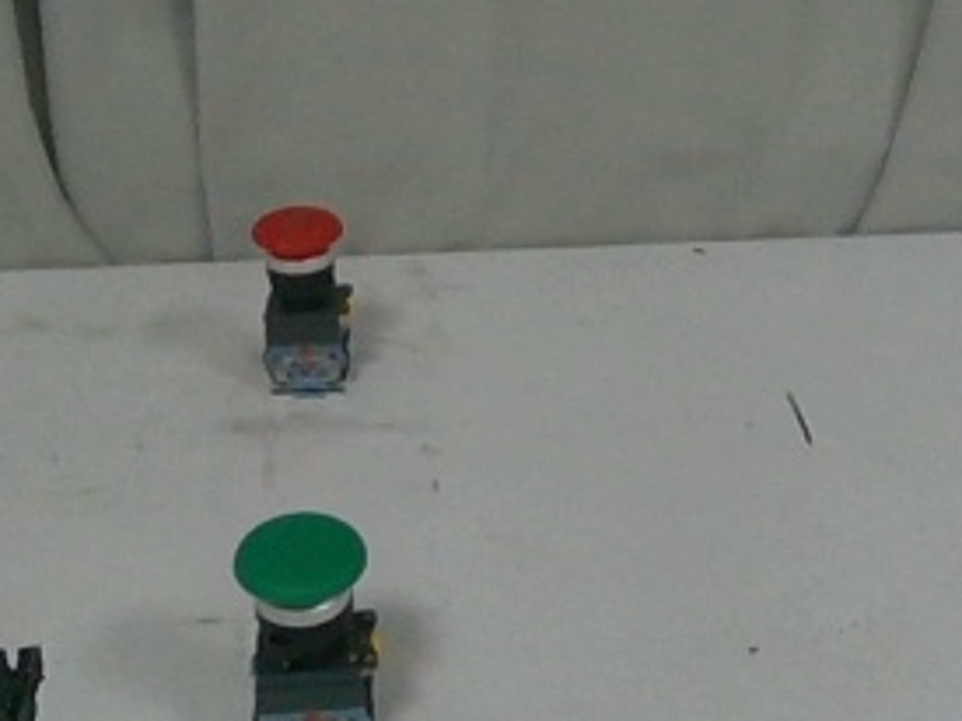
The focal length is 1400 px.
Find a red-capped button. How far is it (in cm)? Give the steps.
Location: (292, 236)
Edge pixels: (253, 232), (341, 232)
Size in pixels = 341 - 253 = 88 px
Actual size ≈ 3.7 cm
Distance = focal length * actual size / size in pixels = 1400 * 3.7 / 88 = 58.9 cm
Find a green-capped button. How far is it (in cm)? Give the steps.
Location: (299, 561)
Edge pixels: (245, 587), (355, 532)
Size in pixels = sqrt((355 - 245)^2 + (587 - 532)^2) = 123 px
Actual size ≈ 3.6 cm
Distance = focal length * actual size / size in pixels = 1400 * 3.6 / 123 = 41.0 cm
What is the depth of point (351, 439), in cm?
58.5
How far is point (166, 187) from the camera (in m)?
0.689
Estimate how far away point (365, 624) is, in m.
0.425
